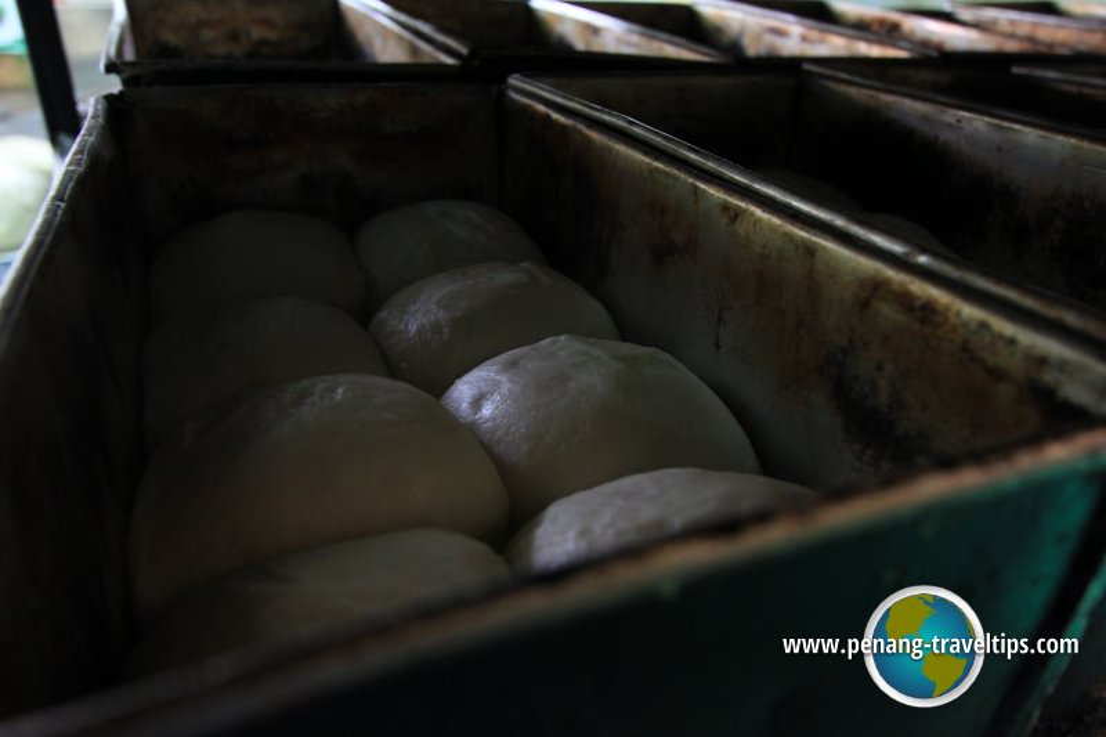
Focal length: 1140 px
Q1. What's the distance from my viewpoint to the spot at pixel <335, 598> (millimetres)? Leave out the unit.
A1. 303

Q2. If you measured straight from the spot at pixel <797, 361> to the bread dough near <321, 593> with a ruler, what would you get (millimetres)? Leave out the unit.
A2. 182

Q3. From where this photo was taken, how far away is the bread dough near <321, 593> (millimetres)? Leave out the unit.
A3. 305

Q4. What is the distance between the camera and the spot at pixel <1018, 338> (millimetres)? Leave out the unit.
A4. 300

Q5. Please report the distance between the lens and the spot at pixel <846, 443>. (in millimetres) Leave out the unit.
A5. 373

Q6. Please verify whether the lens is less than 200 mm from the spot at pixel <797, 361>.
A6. no

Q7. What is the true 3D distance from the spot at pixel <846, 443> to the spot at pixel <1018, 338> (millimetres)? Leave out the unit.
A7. 85

